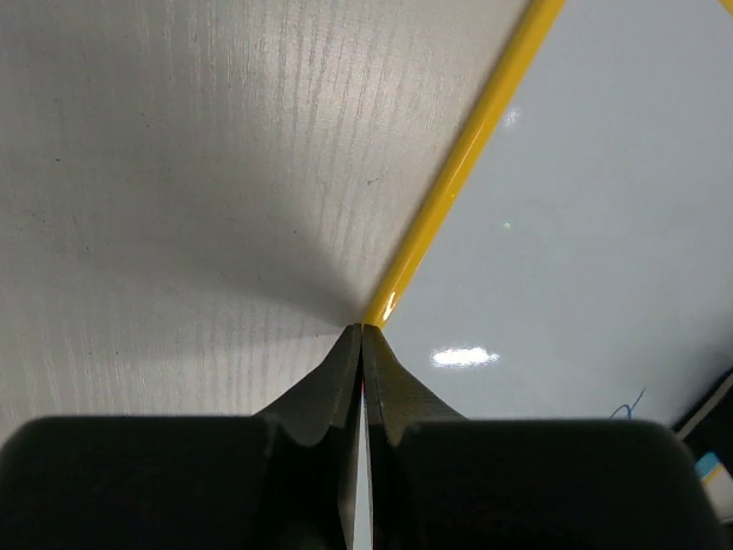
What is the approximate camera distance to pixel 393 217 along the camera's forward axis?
138 mm

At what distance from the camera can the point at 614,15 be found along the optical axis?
0.131 metres

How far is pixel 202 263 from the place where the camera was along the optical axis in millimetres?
126

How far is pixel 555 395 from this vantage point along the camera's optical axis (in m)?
0.209

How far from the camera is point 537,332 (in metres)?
0.185

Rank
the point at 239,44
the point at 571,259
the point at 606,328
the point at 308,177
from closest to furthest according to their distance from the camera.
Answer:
1. the point at 239,44
2. the point at 308,177
3. the point at 571,259
4. the point at 606,328

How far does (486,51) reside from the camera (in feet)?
0.403

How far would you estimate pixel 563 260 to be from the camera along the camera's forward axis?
17.1cm

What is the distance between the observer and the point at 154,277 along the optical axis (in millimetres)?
123

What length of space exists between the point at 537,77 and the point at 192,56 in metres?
0.092

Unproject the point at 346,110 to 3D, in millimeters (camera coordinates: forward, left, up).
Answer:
(118, 5, 42)

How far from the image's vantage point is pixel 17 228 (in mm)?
107

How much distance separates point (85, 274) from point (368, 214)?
0.076m

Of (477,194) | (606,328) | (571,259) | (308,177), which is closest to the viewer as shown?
(308,177)

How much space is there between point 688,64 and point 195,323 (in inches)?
6.85

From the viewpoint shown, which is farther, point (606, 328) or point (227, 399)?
point (606, 328)

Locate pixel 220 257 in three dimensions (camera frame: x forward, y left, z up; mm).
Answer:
(127, 40, 5)

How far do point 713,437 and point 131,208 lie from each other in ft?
1.013

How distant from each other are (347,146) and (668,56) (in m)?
0.107

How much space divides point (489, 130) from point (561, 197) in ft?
0.132

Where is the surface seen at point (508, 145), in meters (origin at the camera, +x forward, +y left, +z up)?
(0.139, -0.043, 0.039)

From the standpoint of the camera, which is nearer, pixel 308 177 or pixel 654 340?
pixel 308 177

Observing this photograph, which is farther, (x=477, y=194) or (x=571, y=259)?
(x=571, y=259)
